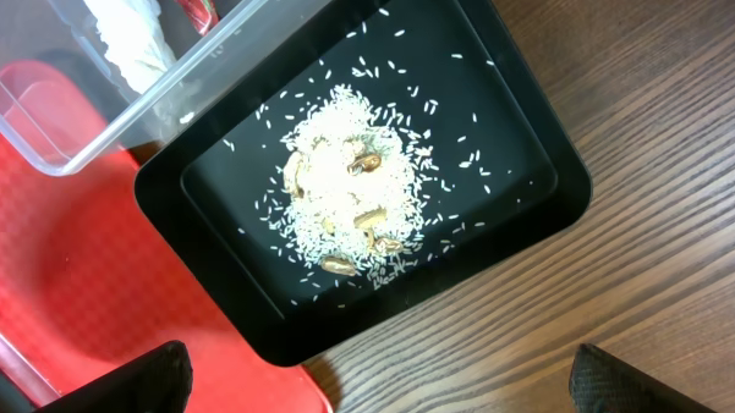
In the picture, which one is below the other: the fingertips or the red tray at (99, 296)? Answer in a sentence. The fingertips appear below the red tray at (99, 296) in the picture.
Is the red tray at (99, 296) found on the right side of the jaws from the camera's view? No.
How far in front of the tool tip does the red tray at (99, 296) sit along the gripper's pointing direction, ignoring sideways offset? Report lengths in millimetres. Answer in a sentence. Looking down the gripper's axis, the fingertips are behind the red tray at (99, 296) by 232 millimetres.
